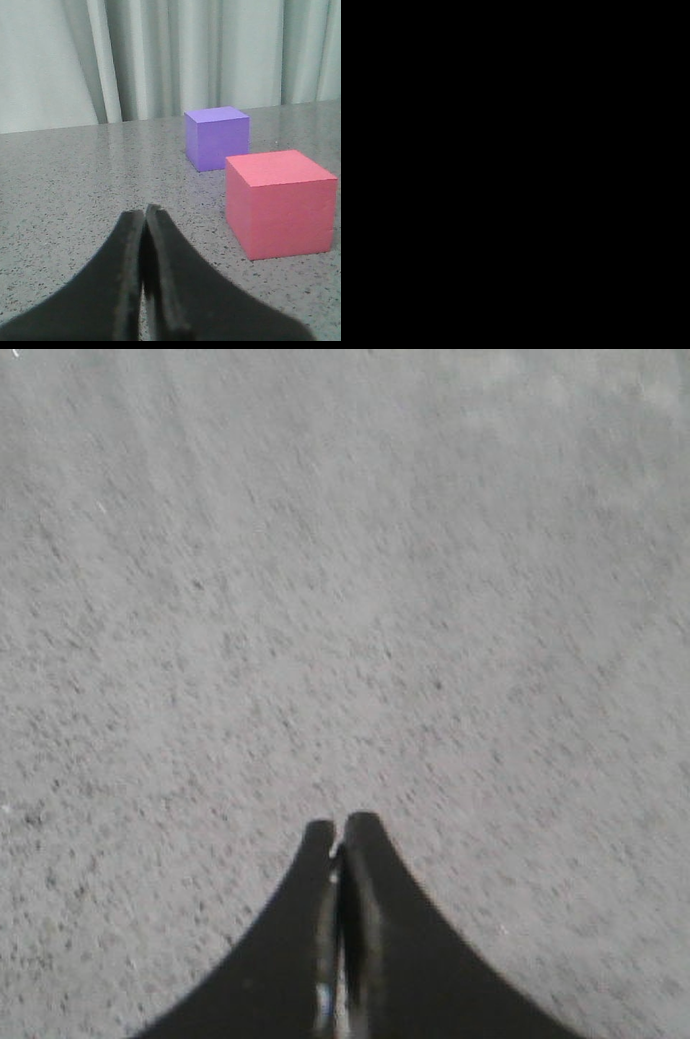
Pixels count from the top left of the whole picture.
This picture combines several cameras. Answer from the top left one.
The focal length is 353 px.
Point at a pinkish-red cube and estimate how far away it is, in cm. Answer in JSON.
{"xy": [279, 202], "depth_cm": 24.1}
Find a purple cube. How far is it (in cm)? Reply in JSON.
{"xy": [216, 136], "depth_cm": 39.8}
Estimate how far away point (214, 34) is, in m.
0.657
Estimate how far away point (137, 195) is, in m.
0.368
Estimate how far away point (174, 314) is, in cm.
6.4
